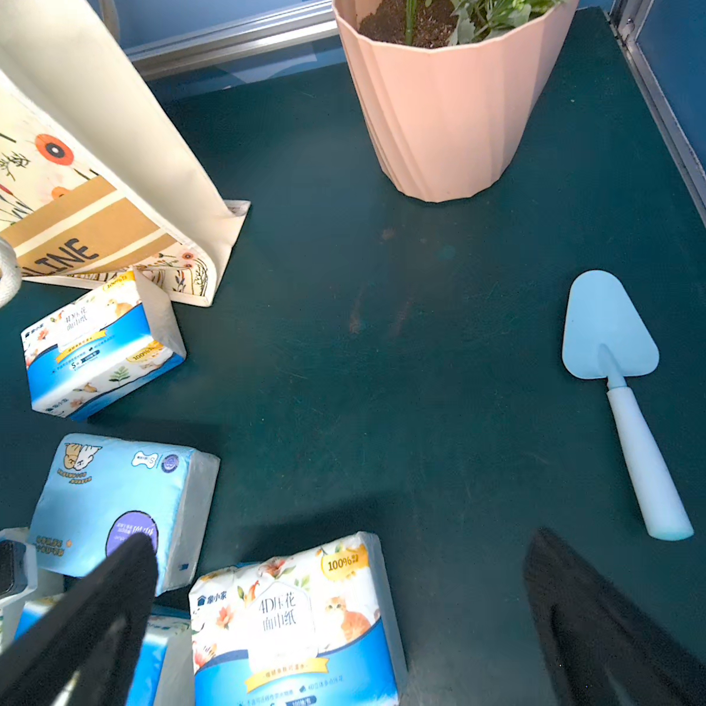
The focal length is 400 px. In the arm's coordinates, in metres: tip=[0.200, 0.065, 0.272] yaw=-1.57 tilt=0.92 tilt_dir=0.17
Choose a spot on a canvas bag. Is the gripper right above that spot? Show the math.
Canvas bag: pixel (23, 141)
Spot straight below the gripper: (398, 542)
Gap right in the picture ~ -0.251 m
Gap up in the picture ~ 0.249 m
Picture right, in the arm's axes = (cos(yaw), sin(yaw)) = (cos(-1.57), sin(-1.57)) = (0.001, -1.000)
Picture up, in the arm's axes = (-sin(yaw), cos(yaw)) = (1.000, 0.001)
Move = gap right * picture right + gap up * picture up = -0.251 * (0.001, -1.000) + 0.249 * (1.000, 0.001) = (0.249, 0.251) m
Target = tip + move = (0.200, 0.065) + (0.249, 0.251) = (0.449, 0.316) m
Length of the move = sqrt(0.249**2 + 0.251**2) = 0.354 m
Lined up (within 0.02 m)? 0.354 >= 0.02, so no
